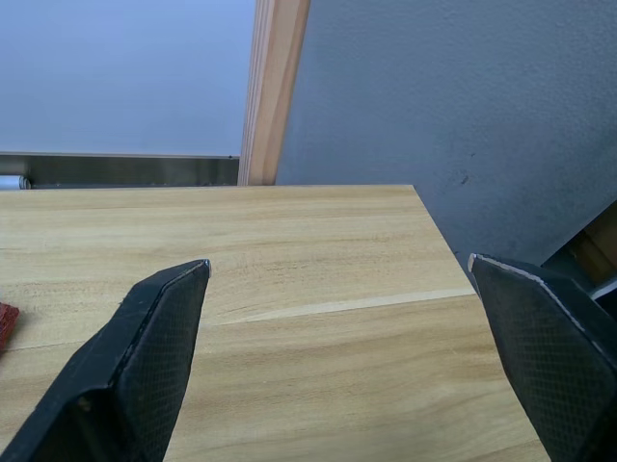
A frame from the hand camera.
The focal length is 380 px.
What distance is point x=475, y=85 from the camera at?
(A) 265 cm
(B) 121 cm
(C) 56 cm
(C)
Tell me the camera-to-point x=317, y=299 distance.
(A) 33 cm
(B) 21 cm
(B)
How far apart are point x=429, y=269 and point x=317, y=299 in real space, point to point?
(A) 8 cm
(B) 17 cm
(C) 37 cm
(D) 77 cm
(A)
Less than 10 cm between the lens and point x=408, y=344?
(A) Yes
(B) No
(B)
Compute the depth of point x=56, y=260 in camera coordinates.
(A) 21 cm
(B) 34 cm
(A)
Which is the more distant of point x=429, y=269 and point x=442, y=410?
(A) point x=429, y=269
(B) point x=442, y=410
(A)
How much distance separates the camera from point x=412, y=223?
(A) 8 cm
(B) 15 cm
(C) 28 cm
(C)
